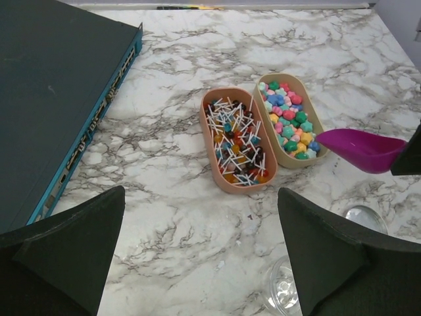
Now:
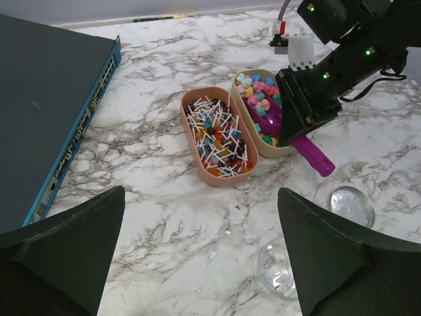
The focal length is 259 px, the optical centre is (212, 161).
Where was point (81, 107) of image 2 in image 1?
[98, 97]
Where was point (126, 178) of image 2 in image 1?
[139, 176]
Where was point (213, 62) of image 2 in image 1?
[236, 61]
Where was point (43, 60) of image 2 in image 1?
[61, 42]
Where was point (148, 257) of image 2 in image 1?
[156, 260]
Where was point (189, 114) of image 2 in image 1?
[208, 115]
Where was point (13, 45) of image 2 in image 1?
[31, 22]
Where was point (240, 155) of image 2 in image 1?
[257, 163]
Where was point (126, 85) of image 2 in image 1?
[145, 76]
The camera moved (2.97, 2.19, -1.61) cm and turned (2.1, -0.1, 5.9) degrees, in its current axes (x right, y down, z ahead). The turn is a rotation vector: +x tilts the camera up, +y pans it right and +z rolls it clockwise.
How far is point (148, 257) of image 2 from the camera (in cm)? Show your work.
Same point in image 1: (156, 260)
Lens distortion: small
Corrected for the turn = (156, 260) rotated by (-2.1, 0.1, -5.9) degrees = (167, 276)
Shift in x = 167 - 148 = 19 px
Pixels from centre = 167 - 212 = -45 px
Depth = (focal length × move right - pixels from centre × move ahead) / shift = (259 × 2.97 - (-45) × (-1.61)) / 19 = (769.23 - 72.45) / 19 = 696.78 / 19 = 36.7 cm
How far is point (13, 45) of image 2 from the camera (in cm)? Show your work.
Same point in image 1: (31, 22)
Lens distortion: small
Corrected for the turn = (31, 22) rotated by (-2.1, 0.1, -5.9) degrees = (22, 53)
Shift in x = 22 - 13 = 9 px, too small to triangulate
Estimated depth ≈ 46.5 cm
